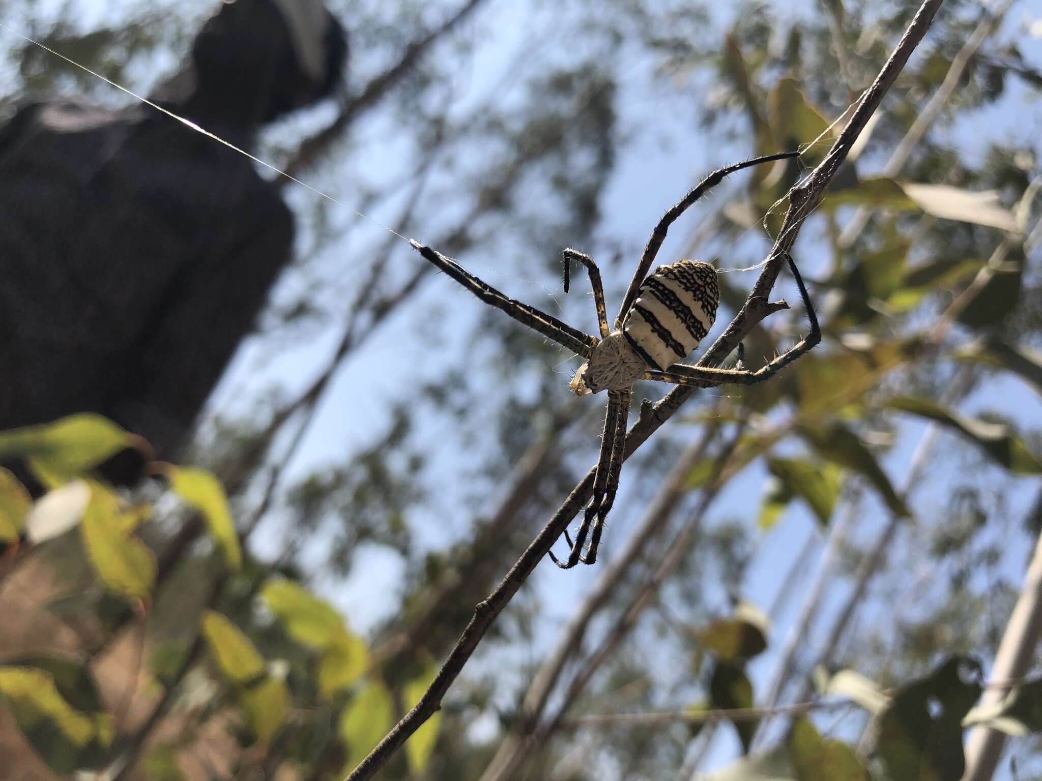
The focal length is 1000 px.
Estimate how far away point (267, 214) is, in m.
0.566
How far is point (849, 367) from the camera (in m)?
0.390
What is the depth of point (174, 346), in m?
0.520
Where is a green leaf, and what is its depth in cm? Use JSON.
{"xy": [925, 201], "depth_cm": 30.9}
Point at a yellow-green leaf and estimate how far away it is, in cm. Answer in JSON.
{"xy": [116, 547], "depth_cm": 41.4}
